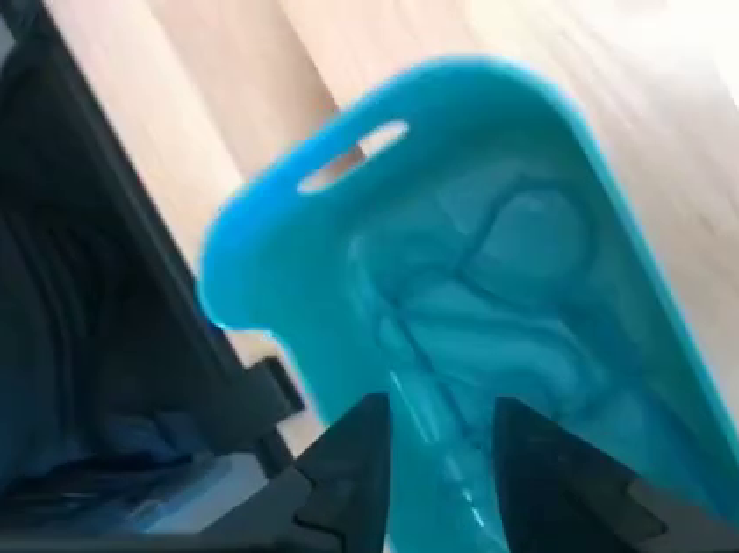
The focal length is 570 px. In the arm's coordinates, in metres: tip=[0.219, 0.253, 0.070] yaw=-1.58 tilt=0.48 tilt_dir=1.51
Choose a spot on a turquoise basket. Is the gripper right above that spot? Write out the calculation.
Turquoise basket: pixel (450, 283)
Going straight down, the gripper lands at: (541, 312)
Gap right in the picture ≈ -0.029 m
Gap up in the picture ≈ 0.005 m
Picture right, in the arm's axes = (cos(yaw), sin(yaw)) = (cos(-1.58), sin(-1.58)) = (-0.009, -1.000)
Picture up, in the arm's axes = (-sin(yaw), cos(yaw)) = (1.000, -0.009)
Move = gap right × picture right + gap up × picture up = -0.029 × (-0.009, -1.000) + 0.005 × (1.000, -0.009) = (0.005, 0.029) m
New position = tip + move = (0.219, 0.253) + (0.005, 0.029) = (0.224, 0.282) m
Length of the move = √(0.005² + 0.029²) = 0.029 m
Lined up (within 0.02 m)? 0.029 ≥ 0.02, so no
